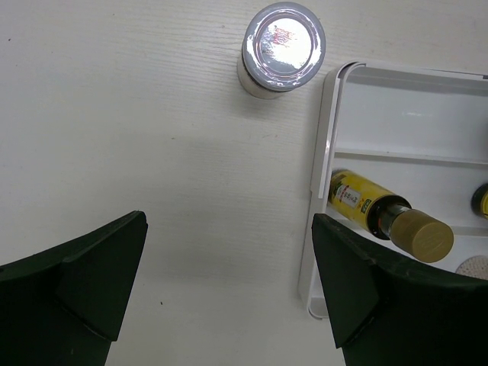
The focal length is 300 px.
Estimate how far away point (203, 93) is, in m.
0.311
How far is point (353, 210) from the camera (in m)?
0.254
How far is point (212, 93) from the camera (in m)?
0.311
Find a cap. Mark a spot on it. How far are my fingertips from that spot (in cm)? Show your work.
Where the fingertips would meet: at (227, 219), depth ~ 14.9 cm
Cap: at (284, 45), depth ~ 21.7 cm
Forward = object depth - fingertip depth = 21.7 - 14.9 = 6.8 cm
Right of the fingertips ~ 3.9 cm
Down from the fingertips ~ -11.9 cm
Total distance = sqrt(forward**2 + right**2 + down**2) = sqrt(6.8**2 + 3.9**2 + (-11.9)**2) = 14.2 cm
